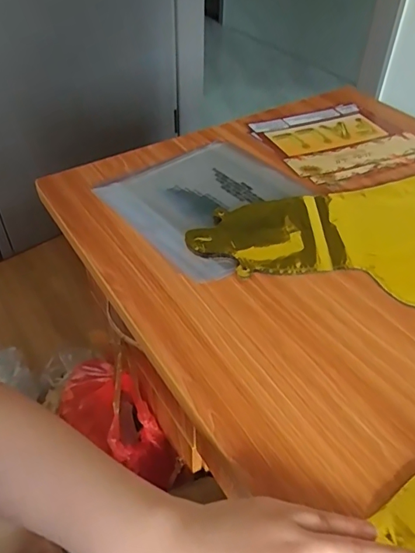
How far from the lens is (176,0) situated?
4.746 ft

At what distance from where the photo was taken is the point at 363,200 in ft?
1.787

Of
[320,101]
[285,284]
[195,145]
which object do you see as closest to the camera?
[285,284]

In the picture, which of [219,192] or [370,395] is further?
[219,192]

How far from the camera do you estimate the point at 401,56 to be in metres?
0.880

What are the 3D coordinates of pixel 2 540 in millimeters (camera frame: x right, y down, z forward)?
(-241, 310, 552)

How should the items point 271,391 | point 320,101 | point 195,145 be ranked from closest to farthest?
point 271,391 < point 195,145 < point 320,101

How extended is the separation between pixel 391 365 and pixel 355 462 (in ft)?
0.306

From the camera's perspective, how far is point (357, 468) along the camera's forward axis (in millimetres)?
329

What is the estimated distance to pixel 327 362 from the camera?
0.392 m

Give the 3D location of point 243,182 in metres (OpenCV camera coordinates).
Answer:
(0.045, -0.118, 0.576)

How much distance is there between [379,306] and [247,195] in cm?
20.7

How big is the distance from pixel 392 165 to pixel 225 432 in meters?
0.438

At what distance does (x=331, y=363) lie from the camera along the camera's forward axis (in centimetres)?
39.1

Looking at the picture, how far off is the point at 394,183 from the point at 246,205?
0.198m

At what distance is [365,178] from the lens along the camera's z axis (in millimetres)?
587

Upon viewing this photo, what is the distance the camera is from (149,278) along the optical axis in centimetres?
44.5

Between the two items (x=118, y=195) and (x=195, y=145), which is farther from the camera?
(x=195, y=145)

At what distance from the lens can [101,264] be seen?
0.463 m

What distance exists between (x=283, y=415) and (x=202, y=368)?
73 mm

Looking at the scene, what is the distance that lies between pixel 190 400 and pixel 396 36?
32.08 inches

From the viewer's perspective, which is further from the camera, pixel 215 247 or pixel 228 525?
pixel 215 247

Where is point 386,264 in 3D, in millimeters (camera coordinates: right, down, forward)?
(183, -13, 475)
